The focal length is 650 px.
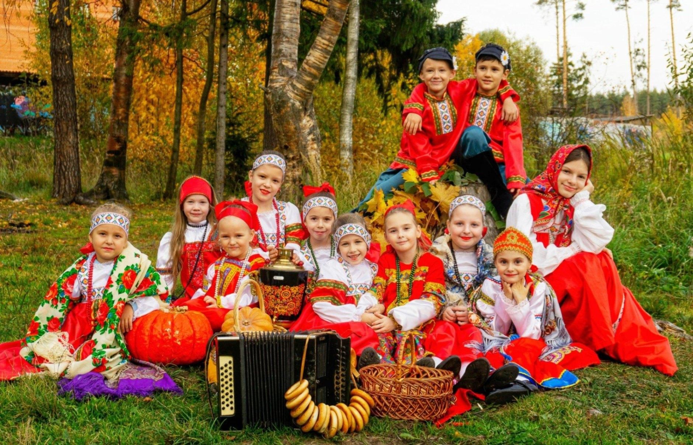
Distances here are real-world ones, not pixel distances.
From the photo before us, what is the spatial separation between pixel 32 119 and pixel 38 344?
22988 millimetres

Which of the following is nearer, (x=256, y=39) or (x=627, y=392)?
(x=627, y=392)

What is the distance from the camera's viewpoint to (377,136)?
1719 centimetres

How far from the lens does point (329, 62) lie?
13438 millimetres

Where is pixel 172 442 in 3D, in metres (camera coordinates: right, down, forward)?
(-0.96, 1.21, 3.55)

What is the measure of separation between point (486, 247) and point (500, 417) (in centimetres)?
154

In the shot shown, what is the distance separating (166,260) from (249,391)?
240 centimetres

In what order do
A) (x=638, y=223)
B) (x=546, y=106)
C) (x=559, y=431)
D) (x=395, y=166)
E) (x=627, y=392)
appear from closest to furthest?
1. (x=559, y=431)
2. (x=627, y=392)
3. (x=395, y=166)
4. (x=638, y=223)
5. (x=546, y=106)

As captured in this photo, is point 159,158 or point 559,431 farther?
point 159,158

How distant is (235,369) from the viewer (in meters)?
3.65

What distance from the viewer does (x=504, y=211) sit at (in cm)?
617

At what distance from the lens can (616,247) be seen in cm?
816

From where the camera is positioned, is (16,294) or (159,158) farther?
(159,158)

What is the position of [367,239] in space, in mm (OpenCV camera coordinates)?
(168, 133, 5125)

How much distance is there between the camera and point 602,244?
5207 millimetres

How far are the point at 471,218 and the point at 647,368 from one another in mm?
1830

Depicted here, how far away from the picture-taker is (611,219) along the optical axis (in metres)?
8.83

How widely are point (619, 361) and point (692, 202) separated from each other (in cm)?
449

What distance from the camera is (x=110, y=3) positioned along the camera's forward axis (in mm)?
27391

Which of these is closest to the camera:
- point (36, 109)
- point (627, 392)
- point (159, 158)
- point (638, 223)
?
point (627, 392)

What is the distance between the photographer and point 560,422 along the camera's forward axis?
395cm

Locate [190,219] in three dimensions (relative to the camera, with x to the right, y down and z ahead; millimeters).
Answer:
(-1407, -28, 5824)

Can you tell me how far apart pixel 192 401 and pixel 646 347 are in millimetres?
3521
